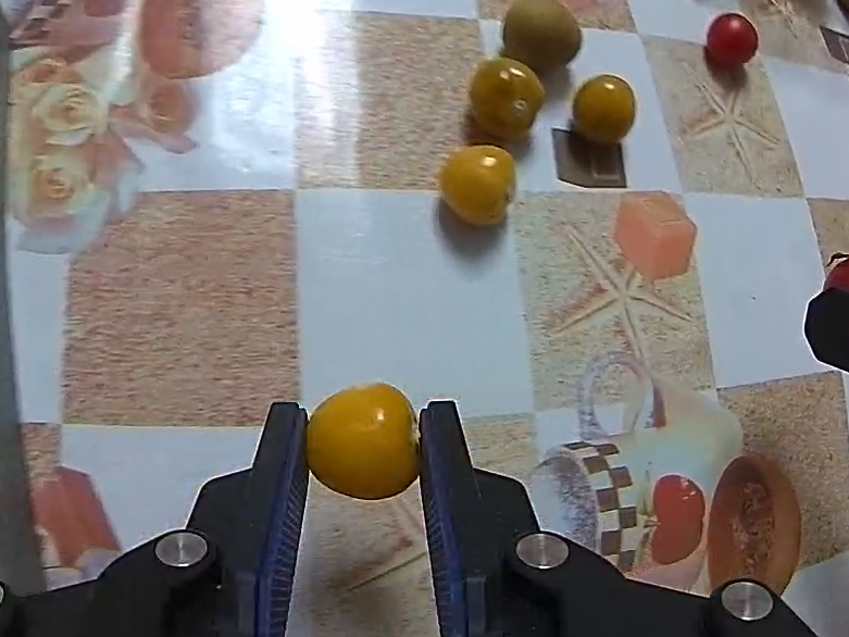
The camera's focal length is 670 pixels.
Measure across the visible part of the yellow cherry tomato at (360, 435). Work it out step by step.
Real size ≈ 2.1 cm
Edges: (356, 386), (366, 499)
Apparent size = √((366 - 356)² + (499 - 386)²) = 113 px
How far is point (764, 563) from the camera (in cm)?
16.9
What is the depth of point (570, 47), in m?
0.20
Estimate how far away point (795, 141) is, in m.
0.23
